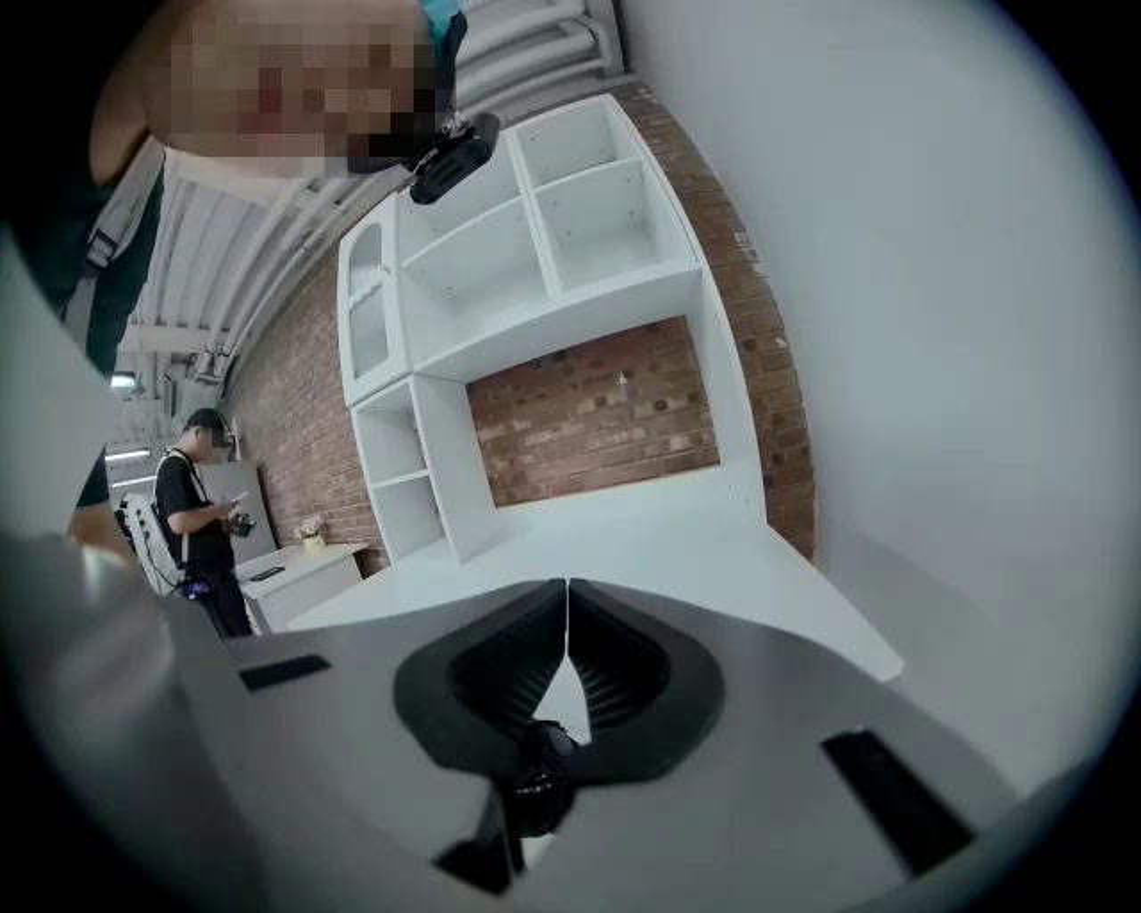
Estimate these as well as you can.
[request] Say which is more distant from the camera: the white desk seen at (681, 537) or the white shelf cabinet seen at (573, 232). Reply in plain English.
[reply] Between the white desk seen at (681, 537) and the white shelf cabinet seen at (573, 232), the greater distance from the camera belongs to the white shelf cabinet.
